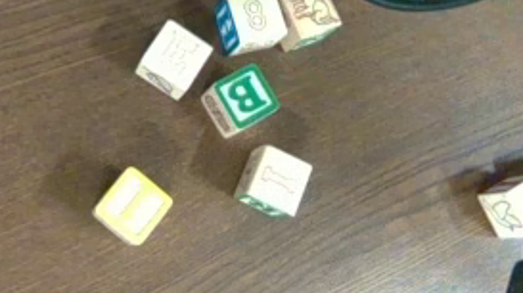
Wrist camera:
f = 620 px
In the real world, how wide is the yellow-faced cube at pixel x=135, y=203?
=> 3.1 centimetres
